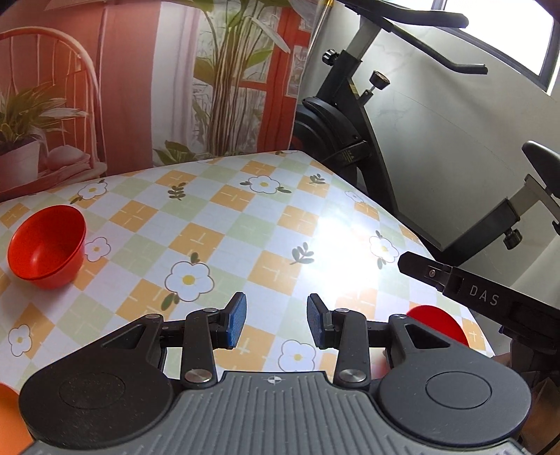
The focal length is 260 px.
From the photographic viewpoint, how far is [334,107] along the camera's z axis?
703 millimetres

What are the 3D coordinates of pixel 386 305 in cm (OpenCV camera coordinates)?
(15.3, 9.5, 32.5)

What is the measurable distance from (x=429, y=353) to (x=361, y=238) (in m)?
0.364

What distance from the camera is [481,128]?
59.9 cm

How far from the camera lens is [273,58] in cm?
53.7

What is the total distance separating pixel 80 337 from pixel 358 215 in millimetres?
462

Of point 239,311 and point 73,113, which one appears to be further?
point 73,113

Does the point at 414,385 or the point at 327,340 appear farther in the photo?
the point at 327,340

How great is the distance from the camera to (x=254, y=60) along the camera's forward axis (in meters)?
0.515

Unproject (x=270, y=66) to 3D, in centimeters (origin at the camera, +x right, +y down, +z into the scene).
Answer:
(-0.9, -42.0, 55.1)

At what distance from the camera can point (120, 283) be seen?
0.268 m

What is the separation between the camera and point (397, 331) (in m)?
0.081

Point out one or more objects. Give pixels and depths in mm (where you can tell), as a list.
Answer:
- checked flower tablecloth [224, 217]: 383 mm
- red plate [438, 324]
- red bowl [47, 245]
- black exercise bike [350, 116]: 678 mm
- printed backdrop [140, 88]: 421 mm

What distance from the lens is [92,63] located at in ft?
1.034

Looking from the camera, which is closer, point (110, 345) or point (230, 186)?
point (110, 345)

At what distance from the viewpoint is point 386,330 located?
0.090 m

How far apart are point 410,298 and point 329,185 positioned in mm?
270

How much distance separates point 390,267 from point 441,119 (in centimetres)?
67.9
